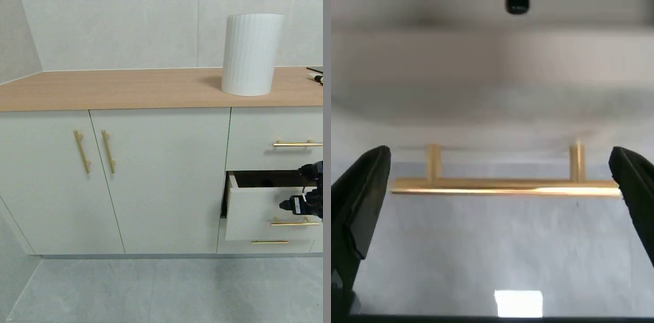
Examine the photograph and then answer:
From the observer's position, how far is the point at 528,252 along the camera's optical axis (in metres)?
0.651

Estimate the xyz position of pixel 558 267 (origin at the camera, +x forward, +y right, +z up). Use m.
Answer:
(0.650, 0.144, -0.233)

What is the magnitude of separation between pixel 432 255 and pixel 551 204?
0.288 meters

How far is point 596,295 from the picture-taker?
64.3cm

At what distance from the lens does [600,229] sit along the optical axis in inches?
26.11

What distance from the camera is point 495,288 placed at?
639 millimetres

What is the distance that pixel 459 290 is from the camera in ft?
2.093

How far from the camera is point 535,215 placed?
0.663m

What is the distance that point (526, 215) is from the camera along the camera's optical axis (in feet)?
2.173

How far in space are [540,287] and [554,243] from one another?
0.099 meters

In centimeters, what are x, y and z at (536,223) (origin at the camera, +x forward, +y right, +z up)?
(65.9, 9.8, -13.8)

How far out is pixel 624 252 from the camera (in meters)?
0.655

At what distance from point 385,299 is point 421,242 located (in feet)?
0.463

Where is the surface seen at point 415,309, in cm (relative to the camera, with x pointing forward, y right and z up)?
(62.4, -16.7, -32.0)

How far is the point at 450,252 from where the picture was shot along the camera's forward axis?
64.5cm

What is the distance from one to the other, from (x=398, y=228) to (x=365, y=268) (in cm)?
11.0

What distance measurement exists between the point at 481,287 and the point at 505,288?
0.053 m

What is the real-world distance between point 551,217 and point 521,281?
15.4 cm
